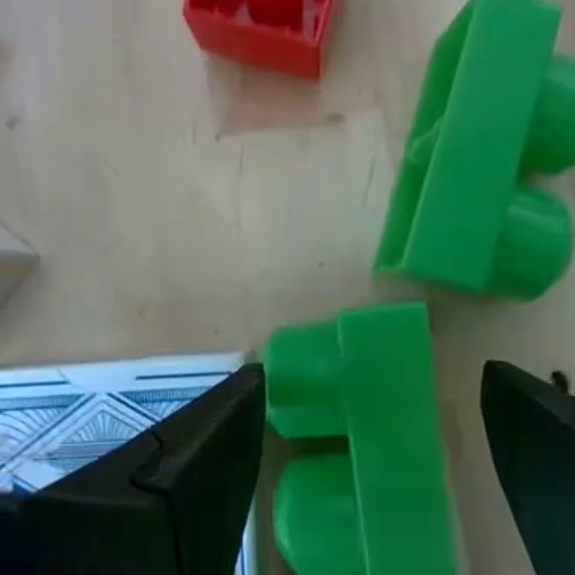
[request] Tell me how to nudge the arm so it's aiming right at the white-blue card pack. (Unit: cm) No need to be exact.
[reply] 6 centimeters left, then 1 centimeter down
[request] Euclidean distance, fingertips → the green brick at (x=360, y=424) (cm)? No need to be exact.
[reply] 1 centimeter
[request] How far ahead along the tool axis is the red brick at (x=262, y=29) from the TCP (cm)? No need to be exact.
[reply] 3 centimeters
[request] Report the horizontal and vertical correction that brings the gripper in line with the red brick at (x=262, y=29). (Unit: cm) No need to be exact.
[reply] 3 centimeters left, then 7 centimeters up
